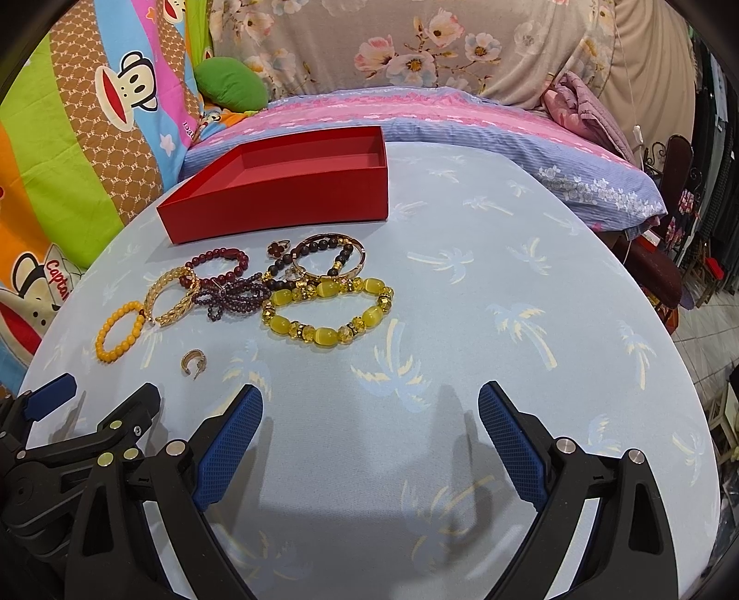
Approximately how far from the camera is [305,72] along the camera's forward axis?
3.007 feet

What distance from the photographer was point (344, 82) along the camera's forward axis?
0.97 m

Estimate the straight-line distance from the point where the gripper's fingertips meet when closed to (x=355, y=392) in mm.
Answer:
16

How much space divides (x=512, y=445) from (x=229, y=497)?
0.12m

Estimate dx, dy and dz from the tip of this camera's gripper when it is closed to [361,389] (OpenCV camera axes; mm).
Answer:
(-6, 3, 13)

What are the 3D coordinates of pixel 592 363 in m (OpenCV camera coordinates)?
(0.139, 0.033, 0.138)

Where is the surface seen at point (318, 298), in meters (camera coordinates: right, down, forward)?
(-0.035, -0.008, 0.188)

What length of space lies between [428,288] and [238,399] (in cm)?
13.7

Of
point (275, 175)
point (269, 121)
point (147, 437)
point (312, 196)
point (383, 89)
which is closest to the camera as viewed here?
point (147, 437)

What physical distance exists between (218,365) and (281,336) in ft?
0.15

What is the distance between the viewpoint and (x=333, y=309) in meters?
0.18

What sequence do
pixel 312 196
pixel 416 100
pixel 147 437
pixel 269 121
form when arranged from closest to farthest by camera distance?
pixel 147 437, pixel 312 196, pixel 269 121, pixel 416 100

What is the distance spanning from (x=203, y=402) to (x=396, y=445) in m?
0.11

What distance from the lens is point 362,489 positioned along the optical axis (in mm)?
107

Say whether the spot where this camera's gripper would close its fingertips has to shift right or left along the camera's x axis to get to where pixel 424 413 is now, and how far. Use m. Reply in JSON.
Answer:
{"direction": "right", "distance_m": 0.025}

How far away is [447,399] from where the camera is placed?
135 mm

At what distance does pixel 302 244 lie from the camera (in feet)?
0.73

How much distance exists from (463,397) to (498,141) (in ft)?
1.82

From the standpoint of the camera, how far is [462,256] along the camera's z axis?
8.32 inches

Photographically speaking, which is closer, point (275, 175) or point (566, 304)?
point (566, 304)

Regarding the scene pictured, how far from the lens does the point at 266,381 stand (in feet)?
0.48

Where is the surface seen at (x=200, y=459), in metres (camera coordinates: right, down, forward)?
(-0.049, 0.043, 0.064)

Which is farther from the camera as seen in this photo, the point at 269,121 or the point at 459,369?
the point at 269,121

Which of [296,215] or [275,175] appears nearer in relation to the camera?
[296,215]

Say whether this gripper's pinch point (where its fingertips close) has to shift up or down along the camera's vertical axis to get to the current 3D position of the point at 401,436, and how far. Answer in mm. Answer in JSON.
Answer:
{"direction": "down", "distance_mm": 22}

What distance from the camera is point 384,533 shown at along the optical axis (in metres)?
0.09

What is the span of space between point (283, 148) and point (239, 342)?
371 mm
